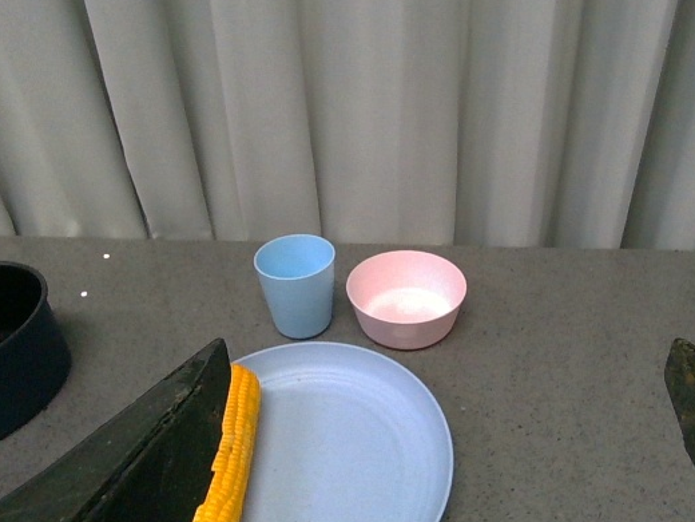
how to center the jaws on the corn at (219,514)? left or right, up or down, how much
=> Left 11.6 centimeters, down 24.6 centimeters.
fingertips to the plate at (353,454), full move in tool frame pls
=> Left 4.0 centimeters, down 28.3 centimeters, forward 19.3 centimeters.
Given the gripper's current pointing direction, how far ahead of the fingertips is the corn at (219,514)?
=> 12.0 centimeters.
